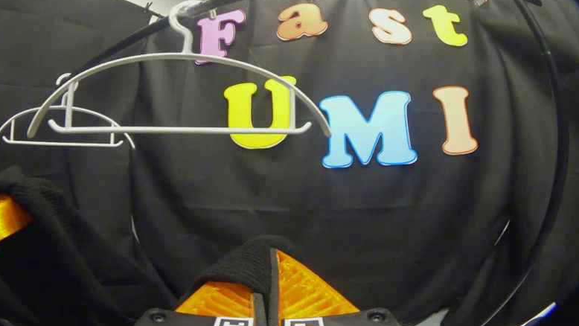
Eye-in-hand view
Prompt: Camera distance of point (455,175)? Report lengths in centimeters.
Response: That's 75.9 centimeters.

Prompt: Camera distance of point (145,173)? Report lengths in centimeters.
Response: That's 95.5 centimeters.

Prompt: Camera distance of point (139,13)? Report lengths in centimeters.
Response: That's 94.1 centimeters.

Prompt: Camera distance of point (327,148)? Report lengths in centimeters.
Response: That's 86.3 centimeters.

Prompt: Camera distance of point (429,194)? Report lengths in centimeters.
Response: That's 79.2 centimeters.

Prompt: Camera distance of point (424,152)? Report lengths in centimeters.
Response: That's 78.7 centimeters.

